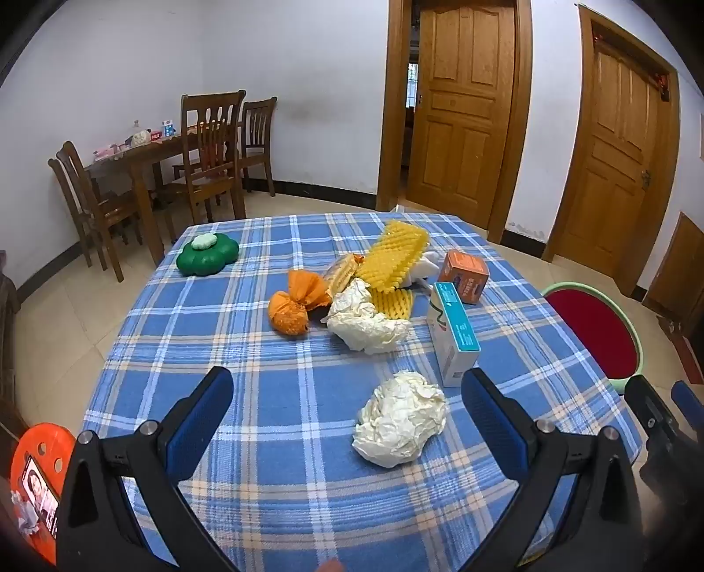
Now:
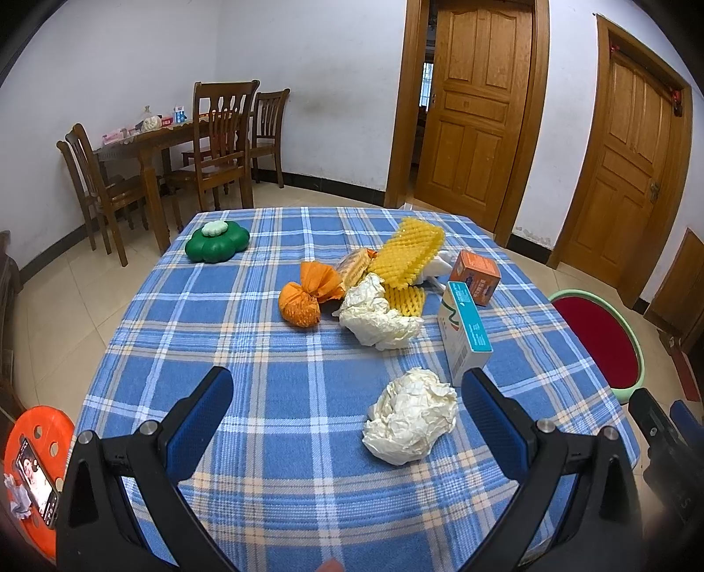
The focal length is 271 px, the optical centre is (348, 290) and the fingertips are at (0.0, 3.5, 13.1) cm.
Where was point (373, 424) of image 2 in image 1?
[362, 428]
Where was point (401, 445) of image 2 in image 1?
[390, 447]
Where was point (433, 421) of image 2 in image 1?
[420, 423]
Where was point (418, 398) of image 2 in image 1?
[404, 401]
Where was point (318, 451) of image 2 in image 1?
[310, 456]
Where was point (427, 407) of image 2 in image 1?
[413, 409]
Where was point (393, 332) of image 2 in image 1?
[380, 336]
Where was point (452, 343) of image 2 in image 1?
[440, 344]
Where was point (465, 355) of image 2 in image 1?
[453, 356]
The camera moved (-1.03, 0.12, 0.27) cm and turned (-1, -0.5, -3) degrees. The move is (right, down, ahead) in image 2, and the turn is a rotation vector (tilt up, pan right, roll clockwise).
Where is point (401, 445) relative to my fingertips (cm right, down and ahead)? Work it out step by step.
In image 1: (390, 447)
Lens distortion: too large to triangulate
Depth ≈ 13.9 cm
Right of the camera ≈ 3.1 cm
Down from the camera ≈ 9.1 cm
From the fingertips = (right, down, depth) − fingertips = (3.1, 9.1, 13.9) − (0.0, 3.5, 13.1) = (3.1, 5.6, 0.8) cm
Between the fingers? no
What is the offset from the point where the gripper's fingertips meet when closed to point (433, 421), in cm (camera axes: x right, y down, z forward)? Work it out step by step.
In image 1: (420, 423)
Lens distortion: too large to triangulate
Depth ≈ 14.4 cm
Right of the camera ≈ 5.1 cm
Down from the camera ≈ 7.9 cm
From the fingertips = (right, down, depth) − fingertips = (5.1, 7.9, 14.4) − (0.0, 3.5, 13.1) = (5.1, 4.4, 1.3) cm
Between the fingers? no
